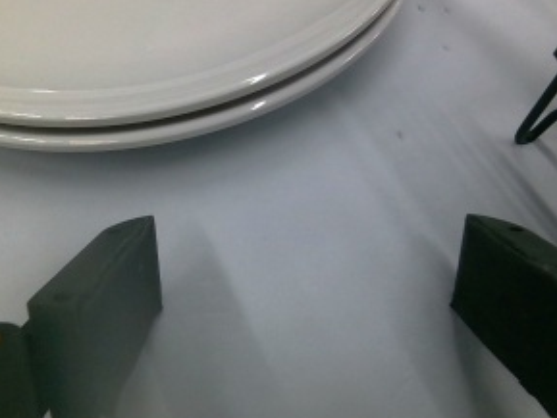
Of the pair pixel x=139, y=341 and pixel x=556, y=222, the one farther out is pixel x=556, y=222.
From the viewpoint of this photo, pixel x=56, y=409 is 61 mm away.
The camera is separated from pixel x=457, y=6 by 161 mm.
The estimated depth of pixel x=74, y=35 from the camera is 149 mm.
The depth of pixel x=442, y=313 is 104 mm.
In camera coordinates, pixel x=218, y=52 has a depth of 143 mm.
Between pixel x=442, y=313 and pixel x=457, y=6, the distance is 122 mm.
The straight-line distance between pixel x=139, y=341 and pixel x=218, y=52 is 102 mm.
